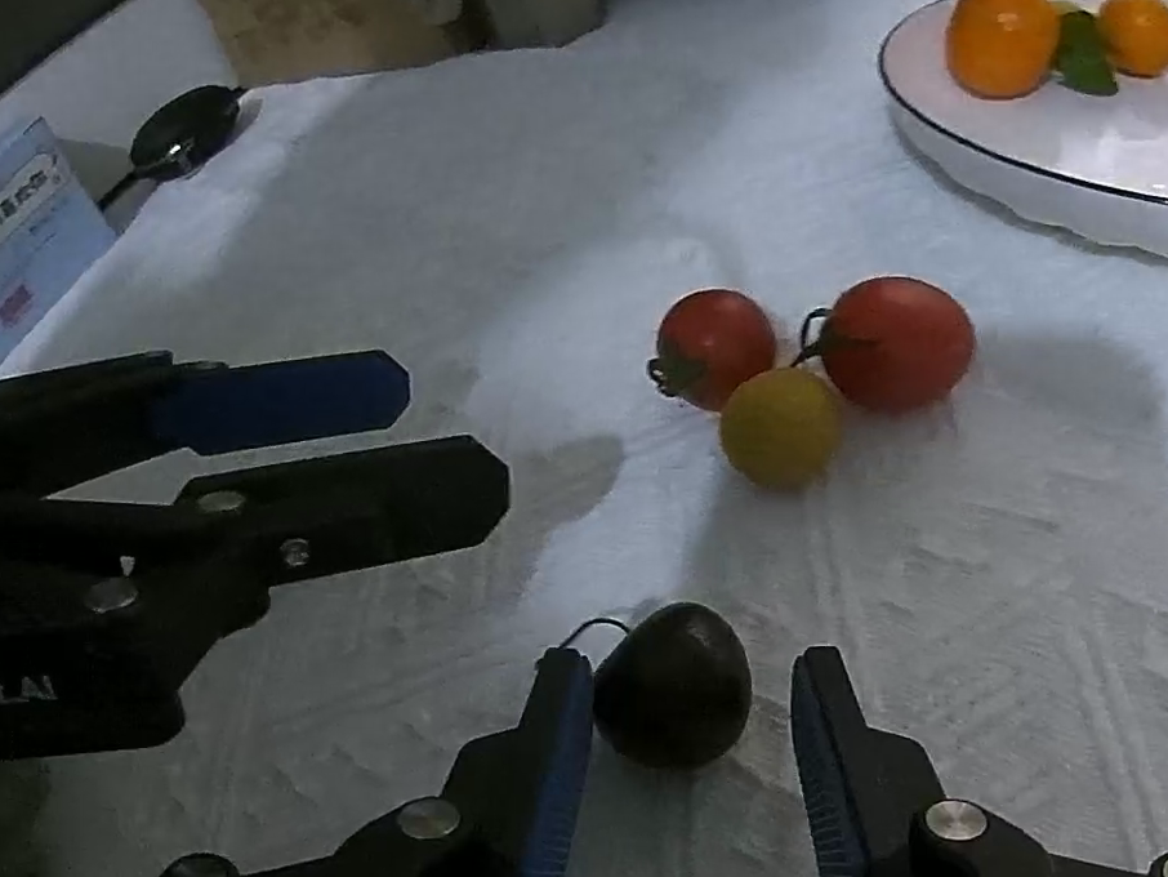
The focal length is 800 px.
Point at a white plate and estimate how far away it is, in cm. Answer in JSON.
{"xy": [1092, 161], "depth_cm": 20.8}
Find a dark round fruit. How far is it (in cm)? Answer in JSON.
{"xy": [676, 684], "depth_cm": 11.2}
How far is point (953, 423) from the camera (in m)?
0.17
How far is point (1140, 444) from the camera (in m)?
0.15
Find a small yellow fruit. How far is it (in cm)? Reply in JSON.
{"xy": [779, 428], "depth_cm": 15.5}
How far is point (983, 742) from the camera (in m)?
0.12
